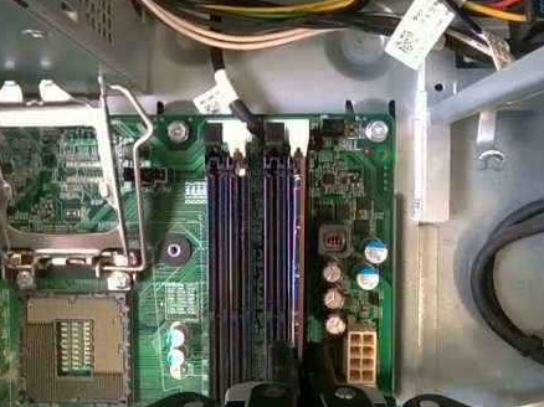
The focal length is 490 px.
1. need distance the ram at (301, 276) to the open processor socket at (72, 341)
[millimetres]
It's about 90 mm.
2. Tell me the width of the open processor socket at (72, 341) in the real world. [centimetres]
Best guess: 4.0 cm.
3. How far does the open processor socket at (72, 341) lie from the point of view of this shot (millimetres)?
182 mm or so.
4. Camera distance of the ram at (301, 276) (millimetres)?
Close to 165 mm.
